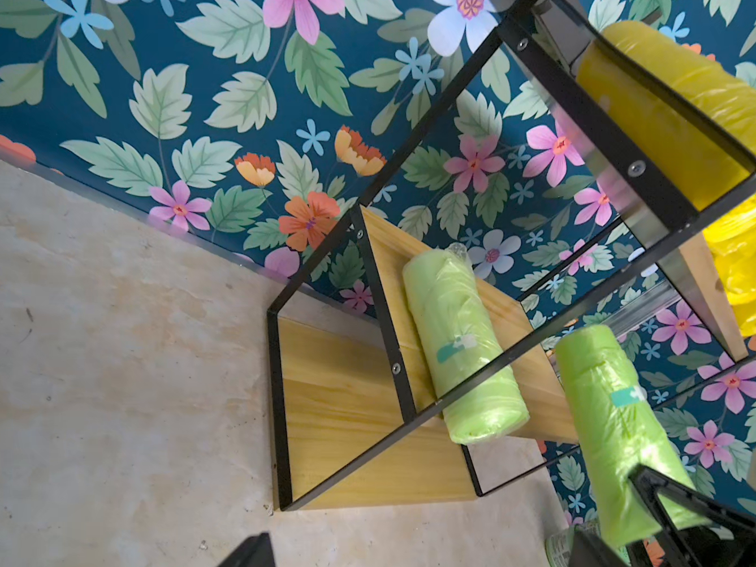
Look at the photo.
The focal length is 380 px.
1. Do I correct left or right to get aligned with the light green roll seen at <622, 436>?
right
2. With 200 mm more along my pointing direction, would I still be short of the light green roll seen at <622, 436>? Reply YES or NO.
NO
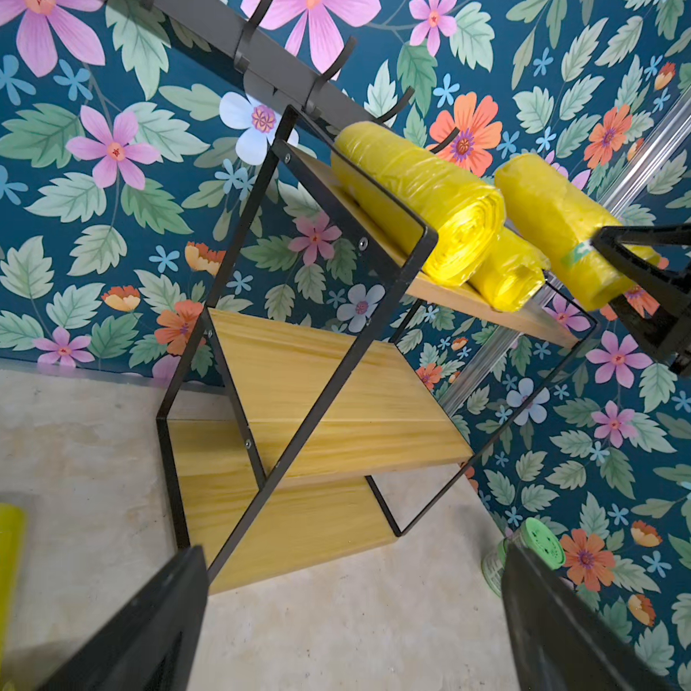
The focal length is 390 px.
3. Do I correct left or right to get aligned with the yellow roll seen at <555, 214>?
right
4. With 500 mm more along my pointing direction, would I still be short of the yellow roll seen at <555, 214>? Reply YES or NO.
NO
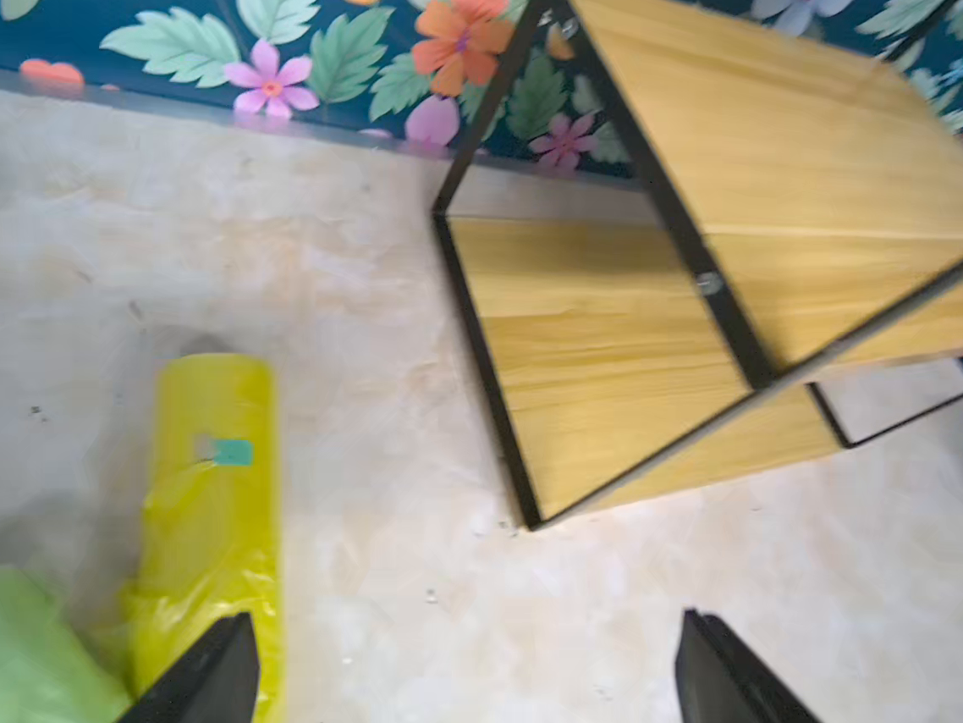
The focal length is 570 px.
5. Do I correct left or right to get aligned with the yellow roll?
left
6. With 40 mm more along my pointing direction, would I still be short of the yellow roll? Reply YES or NO.
YES
